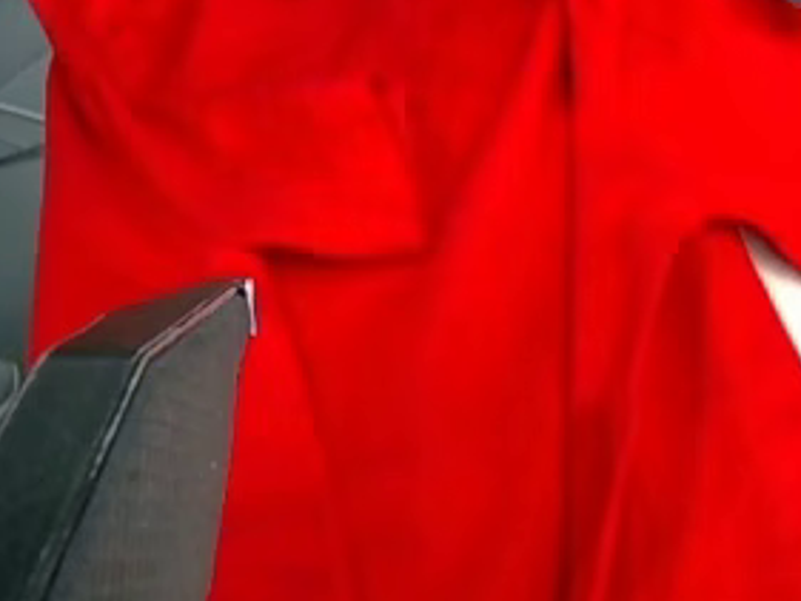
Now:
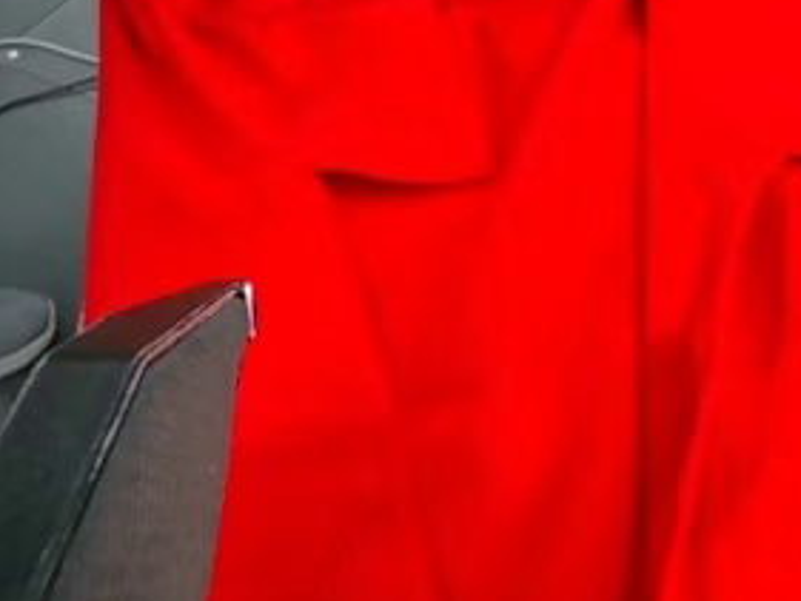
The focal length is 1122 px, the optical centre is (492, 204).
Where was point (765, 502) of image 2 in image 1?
[682, 559]
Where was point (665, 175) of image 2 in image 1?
[590, 243]
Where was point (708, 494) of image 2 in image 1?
[627, 553]
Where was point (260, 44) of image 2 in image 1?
[203, 123]
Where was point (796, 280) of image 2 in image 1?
[714, 343]
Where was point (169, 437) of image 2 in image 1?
on the gripper
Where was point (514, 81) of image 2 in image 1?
[448, 154]
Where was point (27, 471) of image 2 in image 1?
on the gripper
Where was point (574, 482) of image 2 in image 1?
[500, 545]
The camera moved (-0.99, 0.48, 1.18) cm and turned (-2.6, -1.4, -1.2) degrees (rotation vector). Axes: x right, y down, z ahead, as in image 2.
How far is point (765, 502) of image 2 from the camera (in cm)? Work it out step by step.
Same point in image 1: (682, 559)
Lens distortion: small
Without the rotation = (682, 559) rotated by (2.6, 1.4, 1.2) degrees = (701, 509)
Shift in x = 701 - 765 = -64 px
Pixels from centre = 701 - 492 = 209 px
Depth = (focal length × move right - pixels from centre × move ahead) / shift = (1122 × (-0.99) - 209 × 1.18) / (-64) = (-1110.78 - 246.62) / (-64) = -1357.4 / (-64) = 21.2 cm
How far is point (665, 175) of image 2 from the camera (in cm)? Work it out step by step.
Same point in image 1: (590, 243)
Lens distortion: small
Without the rotation = (590, 243) rotated by (2.6, 1.4, 1.2) degrees = (617, 194)
Shift in x = 617 - 665 = -48 px
Pixels from centre = 617 - 492 = 125 px
Depth = (focal length × move right - pixels from centre × move ahead) / shift = (1122 × (-0.99) - 125 × 1.18) / (-48) = (-1110.78 - 147.5) / (-48) = -1258.28 / (-48) = 26.2 cm
